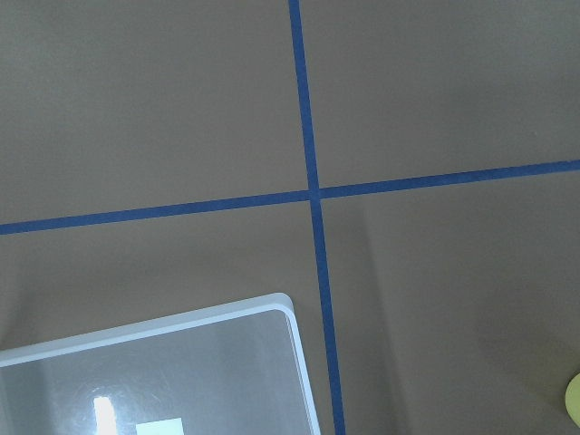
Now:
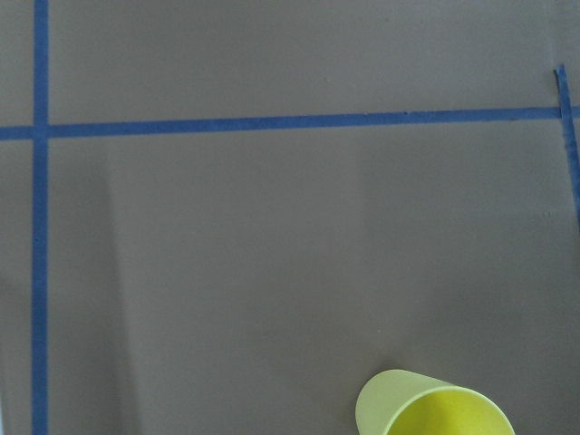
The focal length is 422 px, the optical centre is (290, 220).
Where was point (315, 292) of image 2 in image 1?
[530, 307]
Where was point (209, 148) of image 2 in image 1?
[441, 198]
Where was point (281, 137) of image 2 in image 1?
[498, 185]
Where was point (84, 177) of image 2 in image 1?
[349, 227]
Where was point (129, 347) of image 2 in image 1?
[392, 351]
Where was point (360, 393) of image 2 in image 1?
[568, 383]
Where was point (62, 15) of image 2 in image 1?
[320, 100]
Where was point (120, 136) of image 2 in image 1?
[373, 194]
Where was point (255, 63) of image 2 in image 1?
[474, 125]
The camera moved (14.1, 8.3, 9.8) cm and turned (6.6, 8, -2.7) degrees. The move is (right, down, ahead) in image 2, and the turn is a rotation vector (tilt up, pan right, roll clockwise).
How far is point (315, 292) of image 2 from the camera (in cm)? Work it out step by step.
Match in image 1: (530, 307)
Lens distortion: small
Without the rotation = (530, 307) rotated by (-6.6, -8, 2.7) degrees = (458, 361)
Disparity in x = 458 − 315 = 143 px
Pixels from centre = 458 − 290 = 168 px
Depth = (focal length × move right − pixels from centre × move ahead) / disparity = (422 × 14.1 − 168 × 9.8) / 143 = (5950.2 − 1646.4) / 143 = 4303.8 / 143 = 30.1 cm
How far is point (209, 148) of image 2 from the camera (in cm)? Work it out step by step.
Match in image 1: (441, 198)
Lens distortion: small
Without the rotation = (441, 198) rotated by (-6.6, -8, 2.7) degrees = (377, 252)
Disparity in x = 377 − 209 = 168 px
Pixels from centre = 377 − 290 = 87 px
Depth = (focal length × move right − pixels from centre × move ahead) / disparity = (422 × 14.1 − 87 × 9.8) / 168 = (5950.2 − 852.6) / 168 = 5097.6 / 168 = 30.3 cm
